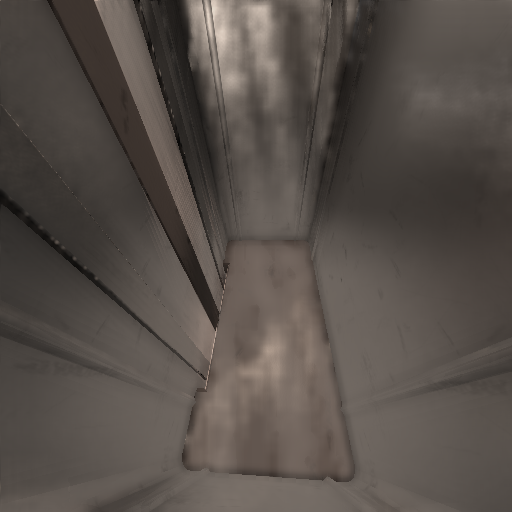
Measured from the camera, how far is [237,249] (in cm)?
20.5

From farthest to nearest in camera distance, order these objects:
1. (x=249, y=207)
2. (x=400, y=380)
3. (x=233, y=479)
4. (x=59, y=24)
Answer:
(x=249, y=207) → (x=233, y=479) → (x=400, y=380) → (x=59, y=24)

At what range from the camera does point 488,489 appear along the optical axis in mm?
38

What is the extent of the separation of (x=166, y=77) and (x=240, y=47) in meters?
0.056

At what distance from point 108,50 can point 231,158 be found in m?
0.102

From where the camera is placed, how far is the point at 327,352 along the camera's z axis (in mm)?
132

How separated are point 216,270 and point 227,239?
52 millimetres

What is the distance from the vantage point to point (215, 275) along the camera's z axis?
166 mm

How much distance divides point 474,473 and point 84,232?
101mm

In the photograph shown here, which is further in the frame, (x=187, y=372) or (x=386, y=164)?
(x=187, y=372)

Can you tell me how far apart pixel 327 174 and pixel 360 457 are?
16.3 cm

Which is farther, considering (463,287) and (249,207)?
(249,207)

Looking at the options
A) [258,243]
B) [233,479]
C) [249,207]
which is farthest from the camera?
[258,243]

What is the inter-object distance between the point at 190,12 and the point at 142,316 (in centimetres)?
15.0

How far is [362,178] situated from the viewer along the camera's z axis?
0.089 m

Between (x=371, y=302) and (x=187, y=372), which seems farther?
(x=187, y=372)

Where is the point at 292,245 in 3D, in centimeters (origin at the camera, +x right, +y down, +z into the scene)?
(3.9, -1.1, 20.5)

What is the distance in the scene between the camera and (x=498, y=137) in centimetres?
3.6

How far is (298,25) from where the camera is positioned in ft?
0.330

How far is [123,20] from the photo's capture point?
0.197 feet

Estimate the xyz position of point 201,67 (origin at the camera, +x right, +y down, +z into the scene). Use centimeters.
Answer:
(-3.2, -11.2, 11.4)

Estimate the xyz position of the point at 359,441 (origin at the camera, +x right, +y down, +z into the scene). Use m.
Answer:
(0.049, 0.088, 0.091)

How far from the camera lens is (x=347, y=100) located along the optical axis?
0.106 meters
